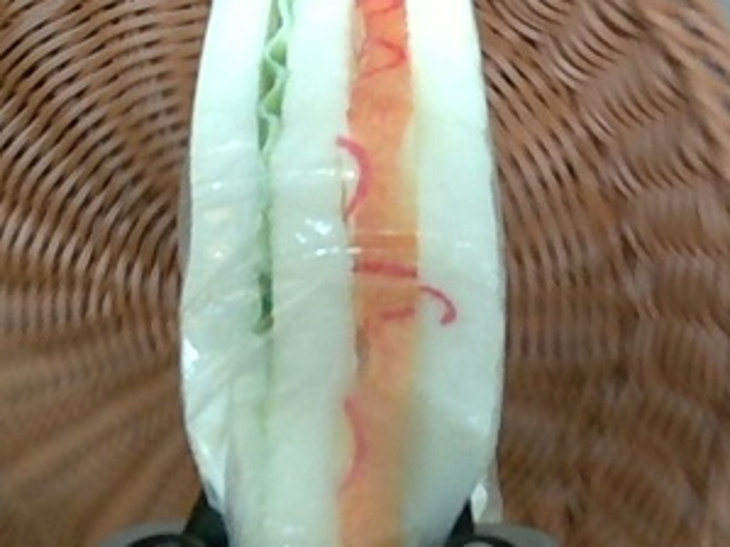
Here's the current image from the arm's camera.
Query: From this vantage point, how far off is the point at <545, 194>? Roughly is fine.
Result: 272 mm
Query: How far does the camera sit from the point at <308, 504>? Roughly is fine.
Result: 132 mm
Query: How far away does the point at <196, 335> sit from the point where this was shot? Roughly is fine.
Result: 142 mm
